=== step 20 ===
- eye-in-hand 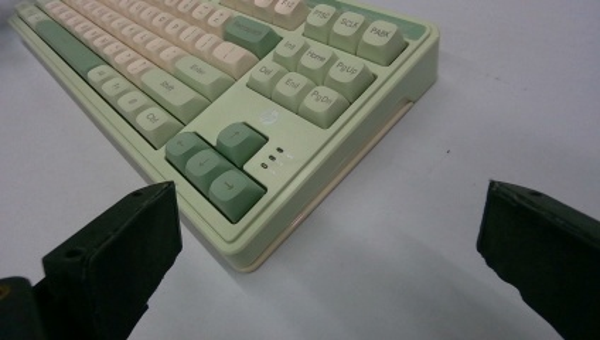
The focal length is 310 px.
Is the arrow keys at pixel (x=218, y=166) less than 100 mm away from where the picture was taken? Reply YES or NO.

NO

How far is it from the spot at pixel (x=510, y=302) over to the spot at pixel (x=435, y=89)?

roughly 113 mm

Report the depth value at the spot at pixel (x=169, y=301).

I'd estimate 132 mm.

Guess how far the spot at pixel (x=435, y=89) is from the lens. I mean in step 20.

174 mm, roughly.

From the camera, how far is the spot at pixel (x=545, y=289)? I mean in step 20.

About 69 mm.

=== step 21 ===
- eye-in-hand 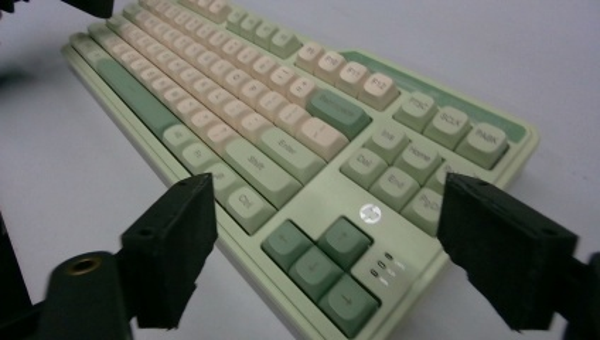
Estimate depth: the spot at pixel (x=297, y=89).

193 mm or so.

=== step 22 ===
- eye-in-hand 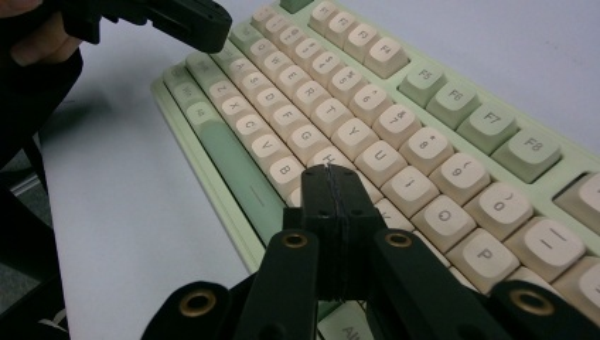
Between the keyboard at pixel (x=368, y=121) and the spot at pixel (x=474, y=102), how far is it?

Around 48 mm.

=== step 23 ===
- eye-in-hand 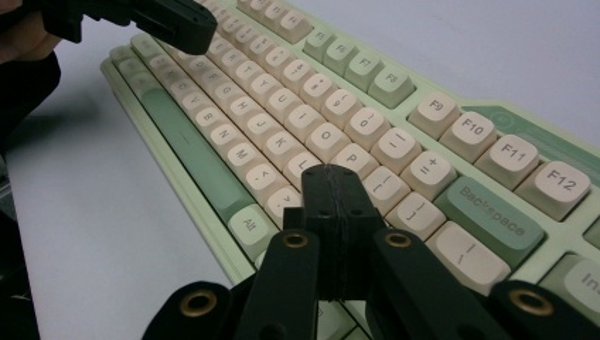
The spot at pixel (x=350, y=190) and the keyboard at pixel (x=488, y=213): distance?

approx 66 mm

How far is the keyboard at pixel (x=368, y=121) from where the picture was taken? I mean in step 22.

Estimated at 155 mm.

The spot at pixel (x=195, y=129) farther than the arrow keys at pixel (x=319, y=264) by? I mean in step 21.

Around 62 mm deeper.

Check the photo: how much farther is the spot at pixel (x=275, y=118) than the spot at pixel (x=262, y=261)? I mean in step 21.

47 mm behind.

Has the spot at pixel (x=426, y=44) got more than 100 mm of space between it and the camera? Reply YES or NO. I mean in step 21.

YES

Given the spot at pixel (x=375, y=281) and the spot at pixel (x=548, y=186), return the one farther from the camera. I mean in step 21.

That's the spot at pixel (x=548, y=186).

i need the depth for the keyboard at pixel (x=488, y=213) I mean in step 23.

Depth: 117 mm.

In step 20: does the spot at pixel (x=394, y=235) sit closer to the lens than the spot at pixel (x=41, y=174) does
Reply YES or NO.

YES

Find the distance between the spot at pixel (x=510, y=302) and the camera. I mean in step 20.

Maybe 109 mm.

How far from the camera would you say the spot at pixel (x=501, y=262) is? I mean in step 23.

Close to 110 mm.

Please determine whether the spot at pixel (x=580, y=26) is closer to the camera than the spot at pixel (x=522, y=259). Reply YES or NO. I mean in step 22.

NO

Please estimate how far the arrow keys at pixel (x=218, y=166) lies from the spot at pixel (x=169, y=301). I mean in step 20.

I get 62 mm.

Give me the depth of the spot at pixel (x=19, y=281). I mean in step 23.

Maybe 378 mm.

